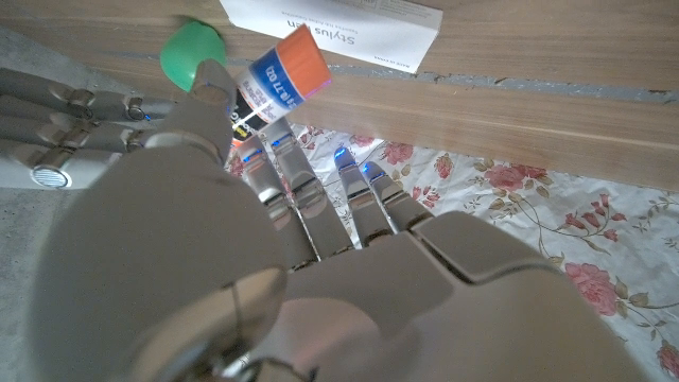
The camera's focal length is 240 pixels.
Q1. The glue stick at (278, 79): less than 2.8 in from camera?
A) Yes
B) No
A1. B

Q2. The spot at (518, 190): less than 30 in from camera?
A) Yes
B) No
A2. A

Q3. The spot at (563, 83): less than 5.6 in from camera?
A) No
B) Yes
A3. A

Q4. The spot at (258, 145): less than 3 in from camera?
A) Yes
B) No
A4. B

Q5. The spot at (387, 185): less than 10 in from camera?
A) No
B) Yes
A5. B

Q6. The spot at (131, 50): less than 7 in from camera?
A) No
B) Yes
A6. A

